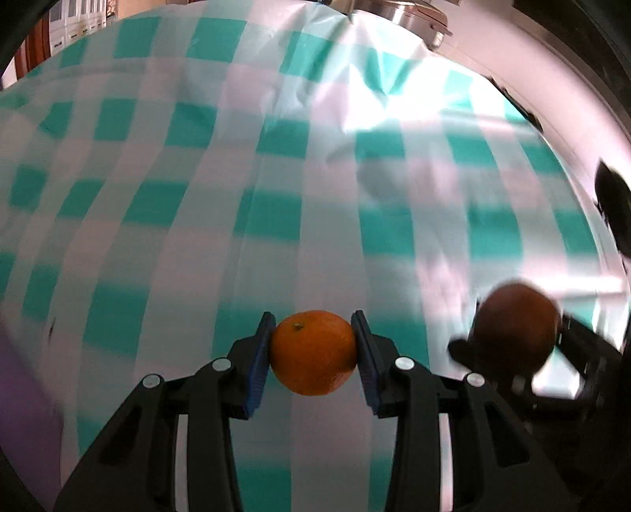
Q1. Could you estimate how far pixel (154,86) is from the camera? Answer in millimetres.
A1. Approximately 177 mm.

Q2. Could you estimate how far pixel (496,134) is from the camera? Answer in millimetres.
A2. Approximately 213 mm.

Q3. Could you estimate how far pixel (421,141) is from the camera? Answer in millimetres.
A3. Approximately 238 mm.

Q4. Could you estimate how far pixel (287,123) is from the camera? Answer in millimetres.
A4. Approximately 251 mm.

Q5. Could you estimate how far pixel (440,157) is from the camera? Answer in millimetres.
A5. Approximately 226 mm.

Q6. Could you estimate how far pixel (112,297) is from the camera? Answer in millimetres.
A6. Approximately 141 mm.

